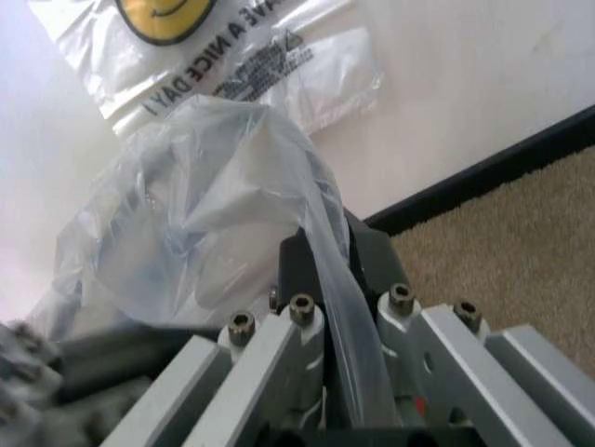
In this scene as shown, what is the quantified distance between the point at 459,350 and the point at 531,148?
1.574 feet

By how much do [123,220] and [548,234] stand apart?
50.0 centimetres

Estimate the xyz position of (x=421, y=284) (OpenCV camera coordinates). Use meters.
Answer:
(0.194, 0.068, 0.462)

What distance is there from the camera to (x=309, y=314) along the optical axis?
0.086 m

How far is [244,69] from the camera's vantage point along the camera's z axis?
0.351 metres

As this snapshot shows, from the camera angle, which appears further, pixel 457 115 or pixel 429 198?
pixel 429 198

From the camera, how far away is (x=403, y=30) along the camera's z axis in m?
0.341

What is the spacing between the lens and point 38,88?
37.5 centimetres

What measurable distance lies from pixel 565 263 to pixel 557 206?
0.066 metres

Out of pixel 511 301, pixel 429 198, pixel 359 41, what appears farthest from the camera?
pixel 429 198

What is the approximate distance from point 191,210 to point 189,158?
0.021 m

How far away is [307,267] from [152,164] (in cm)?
11.1

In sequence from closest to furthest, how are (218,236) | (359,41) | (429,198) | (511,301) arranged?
1. (218,236)
2. (359,41)
3. (511,301)
4. (429,198)

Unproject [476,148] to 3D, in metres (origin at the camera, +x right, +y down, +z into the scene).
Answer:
(0.259, -0.082, 0.429)

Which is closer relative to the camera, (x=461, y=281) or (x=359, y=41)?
(x=359, y=41)

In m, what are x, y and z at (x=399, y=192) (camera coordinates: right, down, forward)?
(0.163, -0.038, 0.472)

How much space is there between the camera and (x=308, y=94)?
0.349 m

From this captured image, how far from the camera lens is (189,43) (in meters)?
0.320

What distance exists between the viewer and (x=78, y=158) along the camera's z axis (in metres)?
0.432

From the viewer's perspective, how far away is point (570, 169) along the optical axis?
0.422 meters

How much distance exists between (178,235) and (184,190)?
18 mm

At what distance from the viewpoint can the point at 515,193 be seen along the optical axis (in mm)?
449
